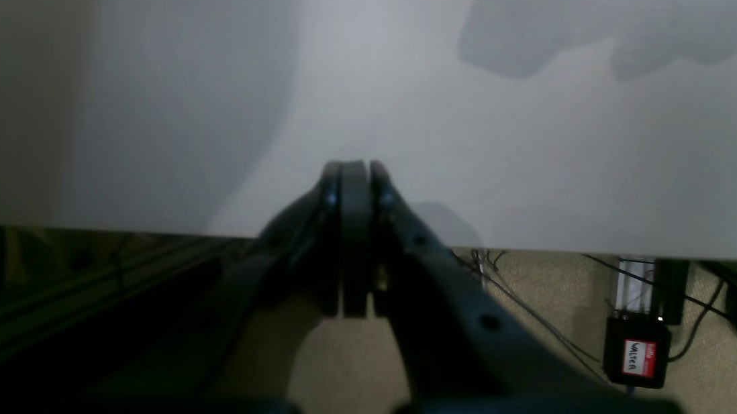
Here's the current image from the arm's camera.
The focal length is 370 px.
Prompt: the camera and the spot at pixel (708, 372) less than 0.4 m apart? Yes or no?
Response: no

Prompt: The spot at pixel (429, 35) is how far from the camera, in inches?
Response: about 5.7 in

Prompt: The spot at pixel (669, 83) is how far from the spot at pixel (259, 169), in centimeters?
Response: about 16.6 cm

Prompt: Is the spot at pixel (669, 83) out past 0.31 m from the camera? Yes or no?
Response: no

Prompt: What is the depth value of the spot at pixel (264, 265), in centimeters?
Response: about 7.4 cm

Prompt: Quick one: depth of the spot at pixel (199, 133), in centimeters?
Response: about 18.5 cm

